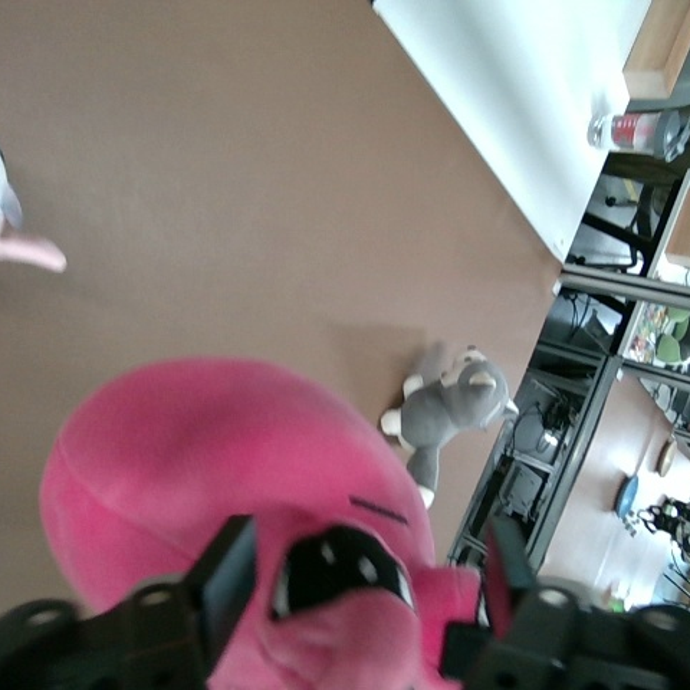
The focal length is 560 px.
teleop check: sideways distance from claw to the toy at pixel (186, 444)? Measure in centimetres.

Left: 6.3 cm

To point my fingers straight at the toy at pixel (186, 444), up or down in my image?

Up

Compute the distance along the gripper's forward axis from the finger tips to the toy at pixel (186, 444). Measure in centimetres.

2.5 cm

